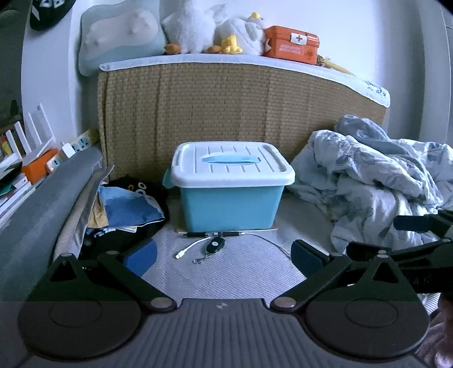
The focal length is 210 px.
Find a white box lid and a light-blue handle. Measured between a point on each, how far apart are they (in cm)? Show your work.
White box lid: pixel (200, 164), depth ≈ 44.9 cm
Light-blue handle: pixel (220, 158), depth ≈ 47.8 cm
Gap across the image ≈ 4.6 cm
Depth gap = 47.8 − 44.9 = 2.9 cm
Total distance = √(gap across the image² + depth gap²) = √(4.6² + 2.9²) = 5.4 cm
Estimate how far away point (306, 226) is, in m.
0.521
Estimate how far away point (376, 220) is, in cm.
37.7
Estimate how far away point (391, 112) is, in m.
0.847
